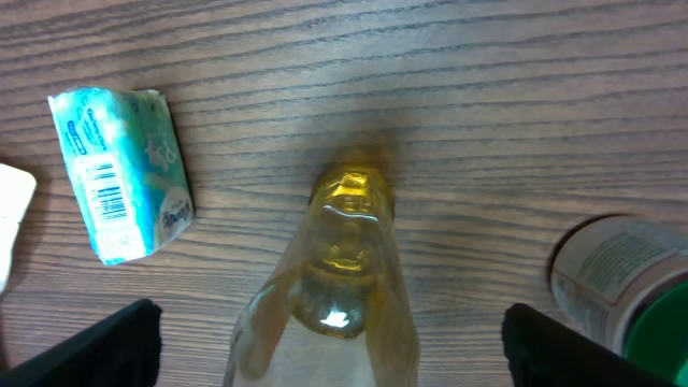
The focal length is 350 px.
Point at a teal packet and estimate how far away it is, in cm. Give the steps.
Location: (113, 124)
Edge pixels: (104, 89), (147, 255)
Apparent size = √((147 - 104)² + (255 - 89)²) = 171 px
Real size ≈ 7.3 cm
Depth = focal length × real size / apparent size = 350 × 7.3 / 171 = 14.9 cm
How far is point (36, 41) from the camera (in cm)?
18.5
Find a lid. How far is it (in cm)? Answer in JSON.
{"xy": [656, 350], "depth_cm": 12.2}
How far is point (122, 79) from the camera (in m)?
0.186
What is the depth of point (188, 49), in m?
0.180
